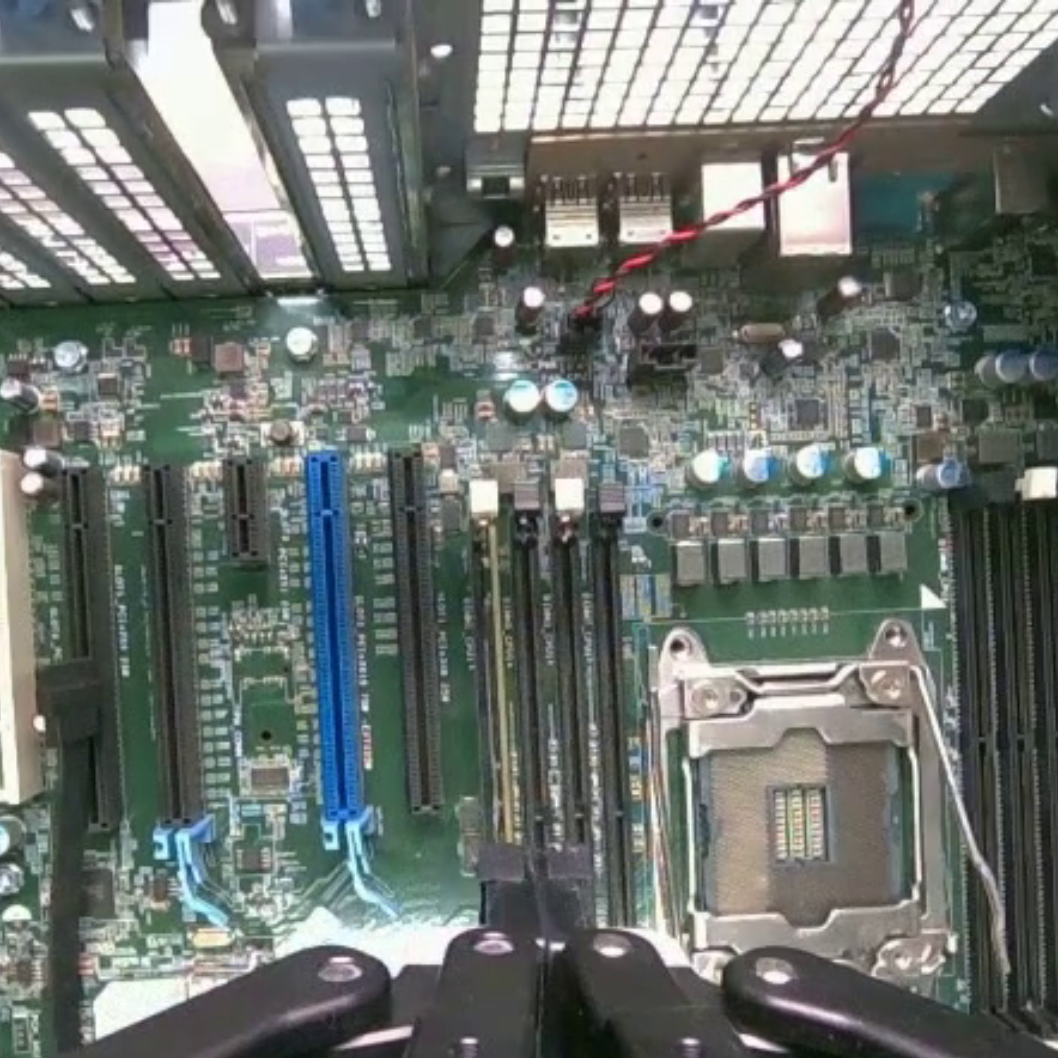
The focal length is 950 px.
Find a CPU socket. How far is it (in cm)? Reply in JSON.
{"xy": [810, 759], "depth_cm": 24.1}
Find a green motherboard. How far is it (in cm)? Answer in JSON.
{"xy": [439, 520], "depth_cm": 24.1}
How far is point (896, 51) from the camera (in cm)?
17.7
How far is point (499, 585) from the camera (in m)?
0.24
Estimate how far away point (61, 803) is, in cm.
22.3
